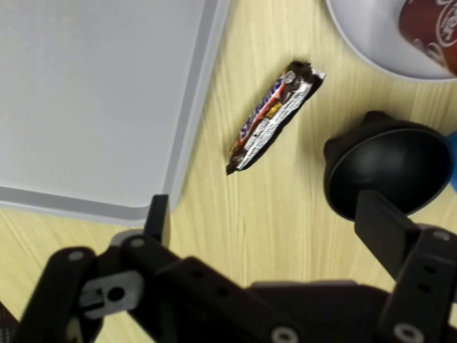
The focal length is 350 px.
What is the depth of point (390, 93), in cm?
35.4
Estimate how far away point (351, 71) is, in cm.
34.0
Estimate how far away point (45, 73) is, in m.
0.336
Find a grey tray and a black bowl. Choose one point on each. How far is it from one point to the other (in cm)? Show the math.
Grey tray: pixel (49, 88), depth ~ 34.5 cm
Black bowl: pixel (390, 157), depth ~ 37.3 cm
Gap in the image plane ~ 36.0 cm
Depth gap = 37.3 - 34.5 = 2.8 cm
Straight-line distance = sqrt(gap in the image plane**2 + depth gap**2) = sqrt(36.0**2 + 2.8**2) = 36.1 cm
